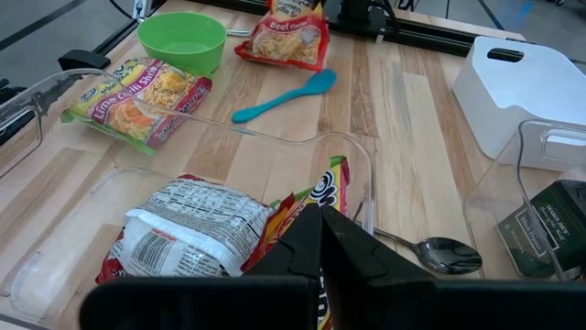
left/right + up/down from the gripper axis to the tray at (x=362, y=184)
Right 67 millimeters, down 82 millimeters
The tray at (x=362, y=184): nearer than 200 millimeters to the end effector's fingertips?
No
